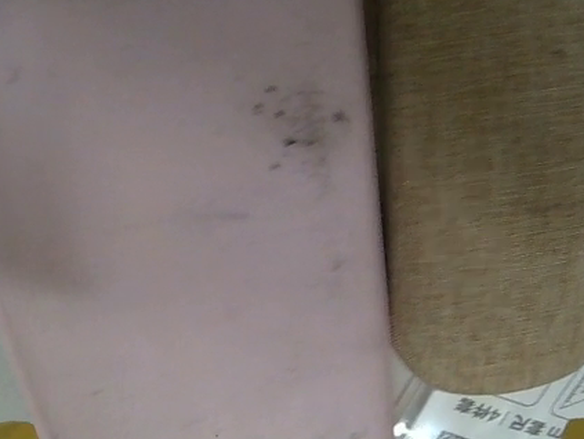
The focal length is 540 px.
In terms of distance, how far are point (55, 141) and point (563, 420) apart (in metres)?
0.180

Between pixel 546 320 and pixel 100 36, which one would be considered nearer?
pixel 100 36

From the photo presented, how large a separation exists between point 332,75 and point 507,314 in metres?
0.069

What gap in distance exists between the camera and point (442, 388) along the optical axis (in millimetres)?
140

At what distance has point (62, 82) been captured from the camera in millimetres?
104

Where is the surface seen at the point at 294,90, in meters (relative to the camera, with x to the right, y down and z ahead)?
(0.001, -0.026, 0.110)

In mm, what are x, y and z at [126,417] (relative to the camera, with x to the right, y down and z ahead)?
(-40, 48, 128)

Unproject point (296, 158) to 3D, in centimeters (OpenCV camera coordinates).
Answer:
(0.1, -1.3, 11.4)

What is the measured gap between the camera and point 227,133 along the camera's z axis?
4.36 inches

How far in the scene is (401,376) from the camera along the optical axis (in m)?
0.167

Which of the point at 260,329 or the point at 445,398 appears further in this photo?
the point at 445,398

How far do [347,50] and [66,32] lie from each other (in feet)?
0.175

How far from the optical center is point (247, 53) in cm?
10.7

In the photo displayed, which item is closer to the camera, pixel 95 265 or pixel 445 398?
pixel 95 265

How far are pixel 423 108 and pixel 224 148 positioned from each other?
0.042 m

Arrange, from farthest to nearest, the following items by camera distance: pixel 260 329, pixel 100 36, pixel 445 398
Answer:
pixel 445 398 > pixel 260 329 > pixel 100 36

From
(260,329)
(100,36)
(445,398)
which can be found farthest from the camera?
(445,398)

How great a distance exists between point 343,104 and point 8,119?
6.6 cm

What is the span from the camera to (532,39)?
10.8 cm

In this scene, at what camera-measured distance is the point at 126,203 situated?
11.2 cm

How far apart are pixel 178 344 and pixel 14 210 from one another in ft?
0.149

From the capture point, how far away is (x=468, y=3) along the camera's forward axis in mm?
107

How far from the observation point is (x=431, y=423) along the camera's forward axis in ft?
0.568
